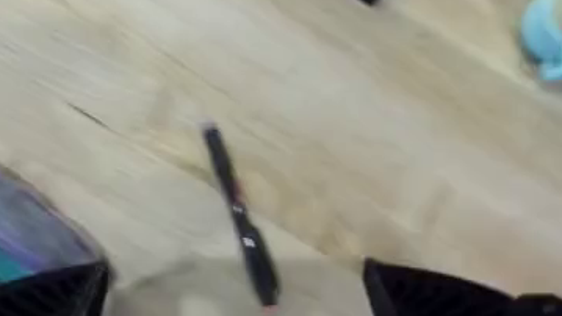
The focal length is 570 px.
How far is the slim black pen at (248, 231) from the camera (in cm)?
38.9
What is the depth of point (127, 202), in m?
0.39
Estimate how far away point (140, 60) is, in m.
0.40
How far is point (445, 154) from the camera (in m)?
0.41
